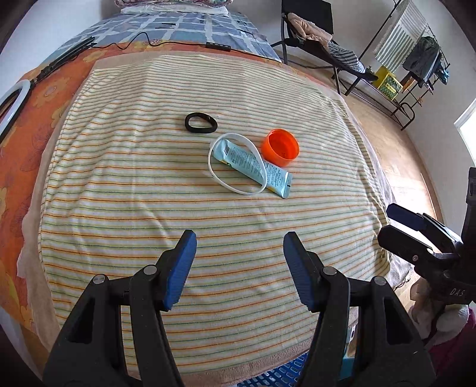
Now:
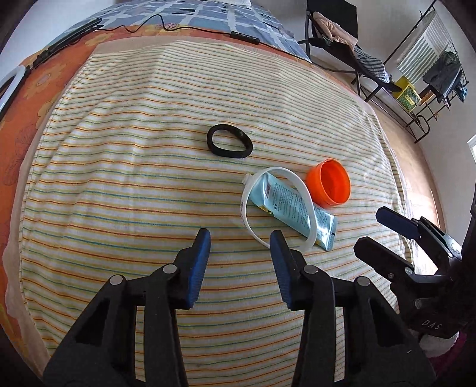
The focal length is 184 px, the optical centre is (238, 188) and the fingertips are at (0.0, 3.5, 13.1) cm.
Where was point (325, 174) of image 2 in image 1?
[277, 141]
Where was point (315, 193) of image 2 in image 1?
[267, 154]
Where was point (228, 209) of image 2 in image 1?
[201, 165]
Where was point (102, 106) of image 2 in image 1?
[108, 107]
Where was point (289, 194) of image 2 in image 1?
[245, 154]
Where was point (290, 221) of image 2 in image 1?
[245, 170]
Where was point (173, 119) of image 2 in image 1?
[161, 112]
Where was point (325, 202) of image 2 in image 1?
[277, 160]
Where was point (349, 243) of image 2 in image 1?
[306, 194]
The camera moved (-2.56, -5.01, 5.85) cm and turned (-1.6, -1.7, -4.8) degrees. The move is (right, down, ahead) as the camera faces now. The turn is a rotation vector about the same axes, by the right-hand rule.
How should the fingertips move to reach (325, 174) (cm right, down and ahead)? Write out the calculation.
Match in image 1: (277, 141)
Lens distortion: too large to triangulate
Estimated depth ≈ 17.6 cm
Right of the camera ≈ 9.1 cm
Down from the camera ≈ -1.4 cm
From the fingertips = (right, down, depth) − fingertips = (9.1, -1.4, 17.6) − (0.0, 3.5, 13.1) = (9.1, -4.9, 4.5) cm
Between the fingers? no
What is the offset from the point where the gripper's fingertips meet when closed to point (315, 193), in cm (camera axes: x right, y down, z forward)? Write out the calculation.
Match in image 1: (267, 154)
Lens distortion: small
Without the rotation = (267, 154) rotated by (1.6, 1.7, 4.8) degrees = (276, 151)
Parallax in y = 151 − 193 = -42 px
Pixels from centre = 151 − 188 = -37 px
Depth = (focal length × move down − pixels from centre × move ahead) / parallax = (184 × (-5.01) − (-37) × 5.85) / (-42) = (-921.84 − (-216.45)) / (-42) = -705.39 / (-42) = 16.8 cm
Right of the camera ≈ 7.5 cm
Down from the camera ≈ 0.6 cm
From the fingertips = (right, down, depth) − fingertips = (7.5, 0.6, 16.8) − (0.0, 3.5, 13.1) = (7.5, -2.9, 3.7) cm
Between the fingers? no
